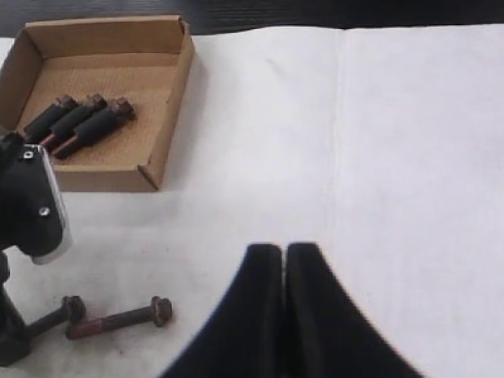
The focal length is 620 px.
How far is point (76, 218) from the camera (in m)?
0.490
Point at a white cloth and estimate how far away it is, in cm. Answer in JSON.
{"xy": [485, 176], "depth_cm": 45.1}
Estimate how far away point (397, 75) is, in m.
0.517
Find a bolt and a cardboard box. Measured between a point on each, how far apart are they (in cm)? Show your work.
Bolt: pixel (159, 311), depth ~ 42.2 cm
Cardboard box: pixel (137, 58), depth ~ 57.6 cm
Gap across the image ~ 19.3 cm
Depth gap = 57.6 - 42.2 = 15.4 cm
Straight-line distance = sqrt(gap across the image**2 + depth gap**2) = sqrt(19.3**2 + 15.4**2) = 24.7 cm
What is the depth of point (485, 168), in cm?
45.5
